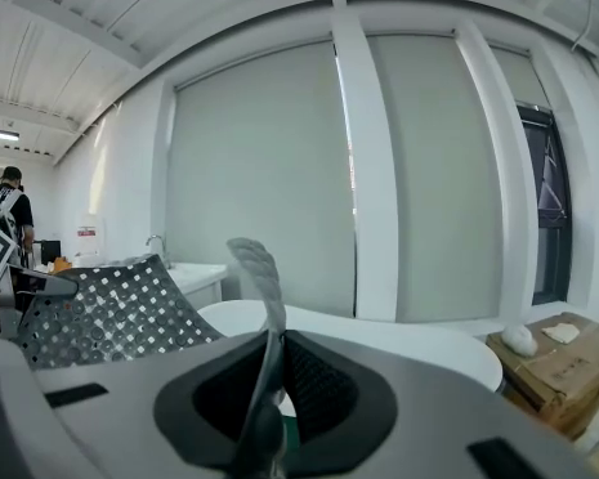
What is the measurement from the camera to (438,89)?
3.209 feet

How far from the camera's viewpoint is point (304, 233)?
4.100 feet

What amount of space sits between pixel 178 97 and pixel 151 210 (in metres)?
1.185

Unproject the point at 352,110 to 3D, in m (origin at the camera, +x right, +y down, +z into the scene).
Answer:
(0.318, -0.746, 0.994)

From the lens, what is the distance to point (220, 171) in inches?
53.30

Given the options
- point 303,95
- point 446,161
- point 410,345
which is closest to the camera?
point 410,345

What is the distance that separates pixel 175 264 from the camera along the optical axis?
131.2cm

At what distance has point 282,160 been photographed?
1252mm

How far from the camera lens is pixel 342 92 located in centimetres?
114.2

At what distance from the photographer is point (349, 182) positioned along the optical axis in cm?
117.7

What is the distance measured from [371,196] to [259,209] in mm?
723

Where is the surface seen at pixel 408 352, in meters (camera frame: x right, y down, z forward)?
(0.580, 0.587, 0.884)

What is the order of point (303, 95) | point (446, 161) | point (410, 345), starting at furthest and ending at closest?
1. point (303, 95)
2. point (446, 161)
3. point (410, 345)

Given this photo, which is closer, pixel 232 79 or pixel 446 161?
pixel 446 161

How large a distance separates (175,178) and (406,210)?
70.55 inches

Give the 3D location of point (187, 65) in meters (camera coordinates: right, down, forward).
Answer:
(-0.986, -1.598, 1.230)

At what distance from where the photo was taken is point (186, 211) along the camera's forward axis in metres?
1.442

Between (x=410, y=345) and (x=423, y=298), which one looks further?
(x=423, y=298)

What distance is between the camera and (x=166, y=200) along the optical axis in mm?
1493

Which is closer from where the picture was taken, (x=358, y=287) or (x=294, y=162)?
(x=358, y=287)

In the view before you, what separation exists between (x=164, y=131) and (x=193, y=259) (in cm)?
122.7

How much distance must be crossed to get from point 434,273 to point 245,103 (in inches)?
69.92

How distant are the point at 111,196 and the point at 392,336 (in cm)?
272.6
